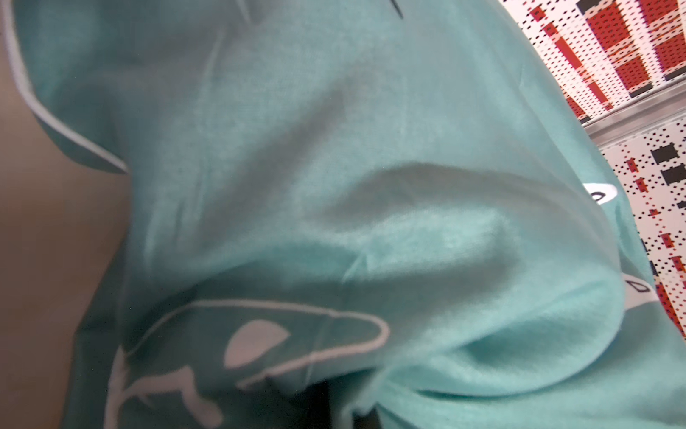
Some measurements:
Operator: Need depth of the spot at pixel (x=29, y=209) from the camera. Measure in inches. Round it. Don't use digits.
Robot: three inches
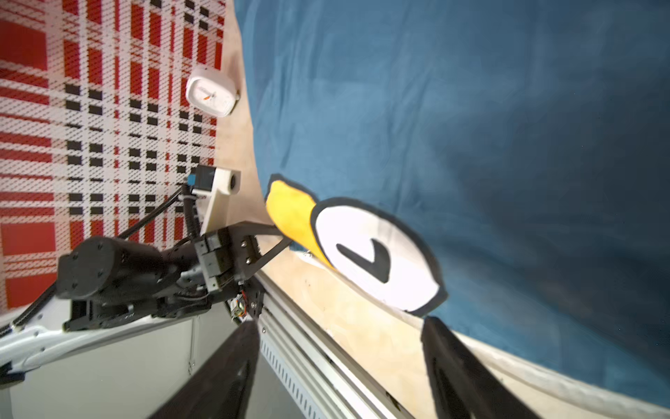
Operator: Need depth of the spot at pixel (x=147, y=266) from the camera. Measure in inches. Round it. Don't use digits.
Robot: ten inches
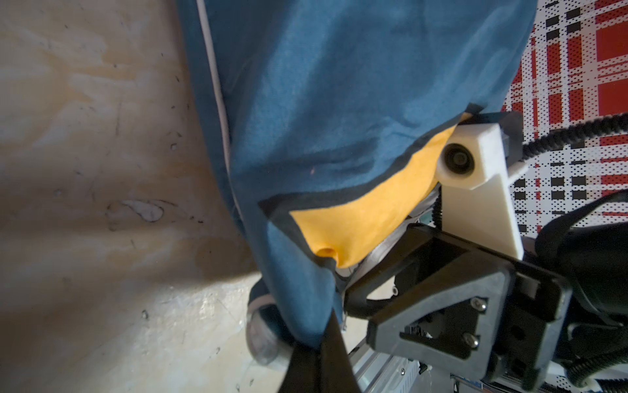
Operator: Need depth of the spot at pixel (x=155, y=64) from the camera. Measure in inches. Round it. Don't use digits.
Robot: four inches
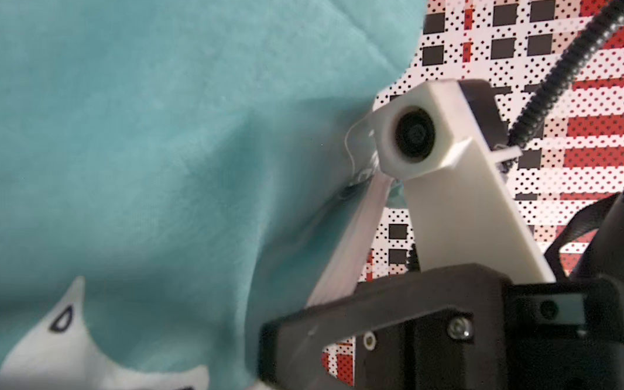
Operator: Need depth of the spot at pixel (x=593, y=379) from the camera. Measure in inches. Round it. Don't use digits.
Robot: five inches
